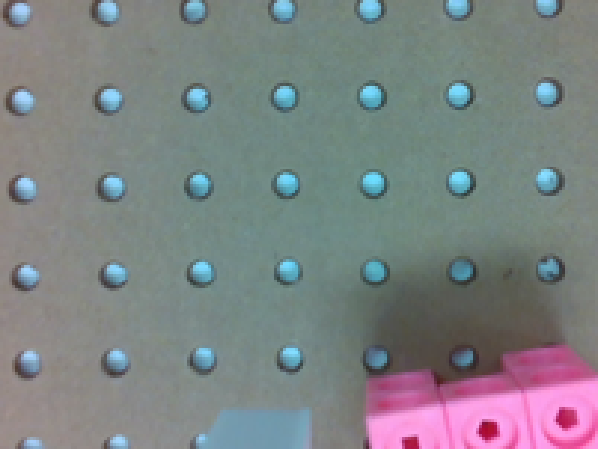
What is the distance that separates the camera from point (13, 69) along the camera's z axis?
26.8 cm

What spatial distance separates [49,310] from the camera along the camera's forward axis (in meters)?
0.27

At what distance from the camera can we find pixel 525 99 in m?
0.26

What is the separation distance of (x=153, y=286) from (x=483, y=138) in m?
0.10

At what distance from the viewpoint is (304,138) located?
26.2 centimetres

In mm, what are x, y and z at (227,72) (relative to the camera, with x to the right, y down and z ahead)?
(-20, -44, 263)

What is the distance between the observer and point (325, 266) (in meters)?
0.26

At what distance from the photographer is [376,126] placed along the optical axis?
0.853 ft

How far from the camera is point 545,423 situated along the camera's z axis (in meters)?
0.22

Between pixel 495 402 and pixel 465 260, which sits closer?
pixel 495 402

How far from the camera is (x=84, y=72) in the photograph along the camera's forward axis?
10.47 inches

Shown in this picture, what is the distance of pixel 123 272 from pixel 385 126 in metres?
0.09

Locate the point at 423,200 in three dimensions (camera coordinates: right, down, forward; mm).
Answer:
(36, -7, 260)

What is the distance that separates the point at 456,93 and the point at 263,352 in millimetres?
94

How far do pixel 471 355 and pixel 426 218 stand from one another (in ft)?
0.14

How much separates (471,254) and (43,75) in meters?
0.13

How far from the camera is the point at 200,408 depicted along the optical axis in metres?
0.27

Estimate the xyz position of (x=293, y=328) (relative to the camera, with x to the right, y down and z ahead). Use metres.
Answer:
(-0.002, 0.030, 0.265)

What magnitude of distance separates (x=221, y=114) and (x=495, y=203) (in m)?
0.08

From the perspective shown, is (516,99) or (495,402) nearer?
(495,402)

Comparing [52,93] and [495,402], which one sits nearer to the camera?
[495,402]
